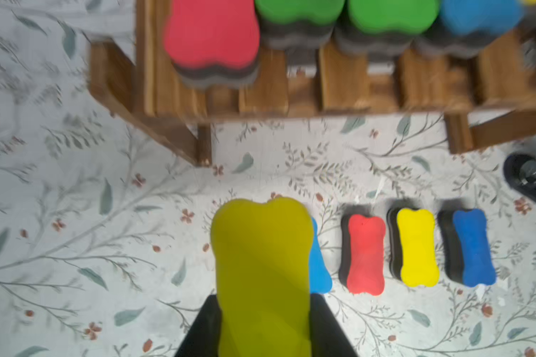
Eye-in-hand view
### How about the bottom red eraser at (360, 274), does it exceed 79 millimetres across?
No

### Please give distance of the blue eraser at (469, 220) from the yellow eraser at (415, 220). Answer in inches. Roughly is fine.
Roughly 2 inches in a straight line.

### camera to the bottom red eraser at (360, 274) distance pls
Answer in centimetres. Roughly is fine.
It's roughly 22 centimetres from the lens.

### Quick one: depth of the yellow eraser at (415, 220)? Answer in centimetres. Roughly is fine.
24 centimetres or so.

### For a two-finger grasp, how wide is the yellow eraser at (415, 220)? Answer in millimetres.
Around 32 millimetres across.

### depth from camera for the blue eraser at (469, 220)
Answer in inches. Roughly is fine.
I'd estimate 9 inches.

